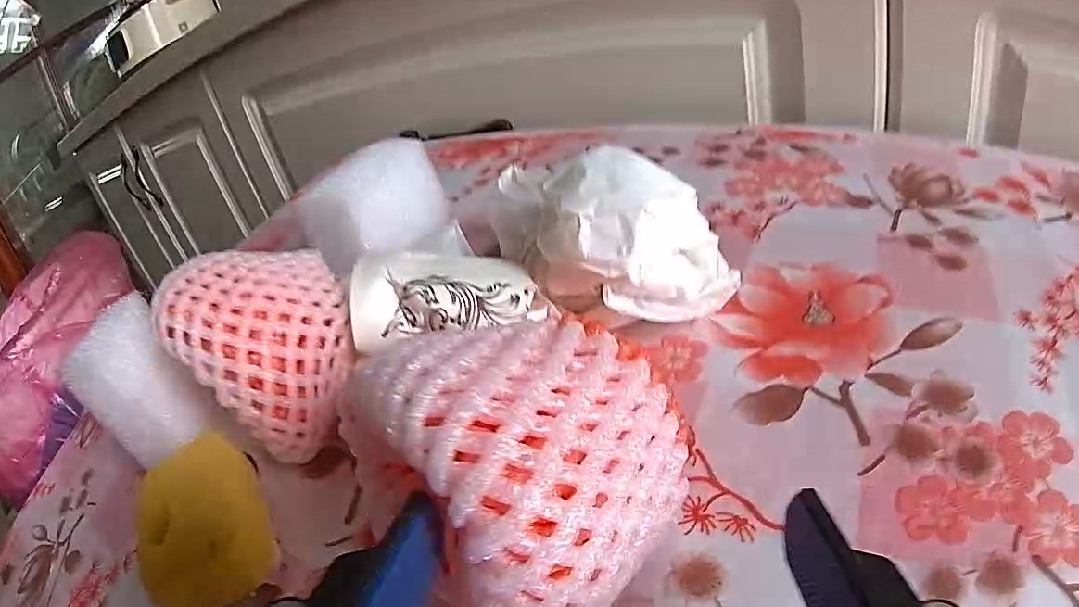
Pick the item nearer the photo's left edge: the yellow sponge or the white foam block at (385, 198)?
The yellow sponge
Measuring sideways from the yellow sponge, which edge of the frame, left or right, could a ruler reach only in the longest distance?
Right
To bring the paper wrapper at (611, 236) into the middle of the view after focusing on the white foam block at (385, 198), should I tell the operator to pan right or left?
Right
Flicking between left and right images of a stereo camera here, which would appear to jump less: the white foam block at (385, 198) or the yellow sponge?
The white foam block
